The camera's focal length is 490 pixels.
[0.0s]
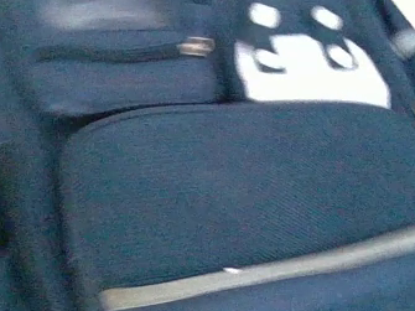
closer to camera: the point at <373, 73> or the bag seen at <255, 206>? the bag seen at <255, 206>
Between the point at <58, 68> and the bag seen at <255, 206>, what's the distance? 13.5cm
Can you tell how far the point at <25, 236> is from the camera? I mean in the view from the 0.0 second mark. 23.2cm
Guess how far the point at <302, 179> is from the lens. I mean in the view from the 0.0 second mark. 27.2cm
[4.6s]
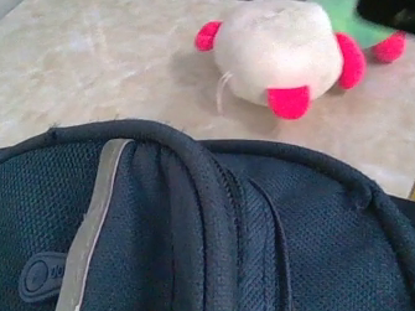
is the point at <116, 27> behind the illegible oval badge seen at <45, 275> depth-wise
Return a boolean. true
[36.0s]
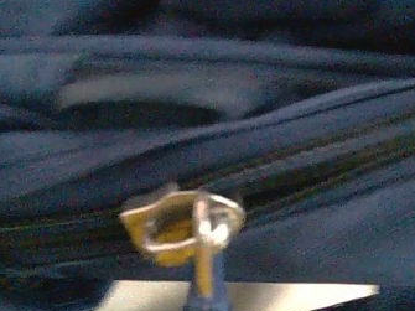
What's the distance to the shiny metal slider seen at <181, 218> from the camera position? 6.9cm
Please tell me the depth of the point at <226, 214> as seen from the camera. 6.8cm
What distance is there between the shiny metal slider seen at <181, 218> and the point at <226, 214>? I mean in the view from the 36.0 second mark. 0.6cm
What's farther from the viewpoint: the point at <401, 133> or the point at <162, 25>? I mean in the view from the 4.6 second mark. the point at <162, 25>
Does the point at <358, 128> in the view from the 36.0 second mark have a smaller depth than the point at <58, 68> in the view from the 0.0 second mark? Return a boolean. true
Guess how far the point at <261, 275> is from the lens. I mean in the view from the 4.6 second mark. 11.1cm
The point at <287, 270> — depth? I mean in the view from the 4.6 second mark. 11.5cm
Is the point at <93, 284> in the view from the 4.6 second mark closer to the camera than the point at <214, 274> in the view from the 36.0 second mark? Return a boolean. false
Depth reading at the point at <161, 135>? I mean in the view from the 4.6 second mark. 12.3cm
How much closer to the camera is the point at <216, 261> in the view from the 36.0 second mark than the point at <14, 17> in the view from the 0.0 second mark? 23.1cm
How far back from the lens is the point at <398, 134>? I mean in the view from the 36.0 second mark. 7.0cm
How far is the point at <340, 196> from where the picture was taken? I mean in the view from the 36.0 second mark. 7.3cm
